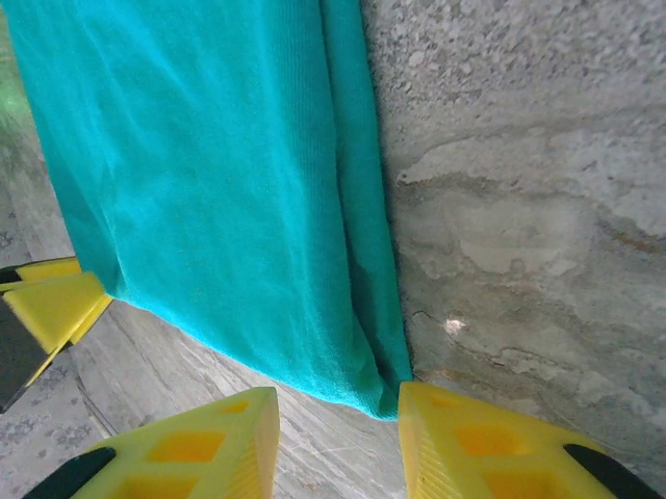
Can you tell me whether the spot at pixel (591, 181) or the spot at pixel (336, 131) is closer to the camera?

It looks like the spot at pixel (591, 181) is nearer.

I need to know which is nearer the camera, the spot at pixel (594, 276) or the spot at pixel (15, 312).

That's the spot at pixel (594, 276).

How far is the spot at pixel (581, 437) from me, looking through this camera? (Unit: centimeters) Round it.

It's about 7 cm away.

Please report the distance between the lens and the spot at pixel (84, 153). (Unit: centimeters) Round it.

It's about 19 cm away.

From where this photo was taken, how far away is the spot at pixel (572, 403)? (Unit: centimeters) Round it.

It's roughly 8 cm from the lens.

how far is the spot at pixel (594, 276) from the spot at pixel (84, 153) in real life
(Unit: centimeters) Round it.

Straight line: 21 cm.

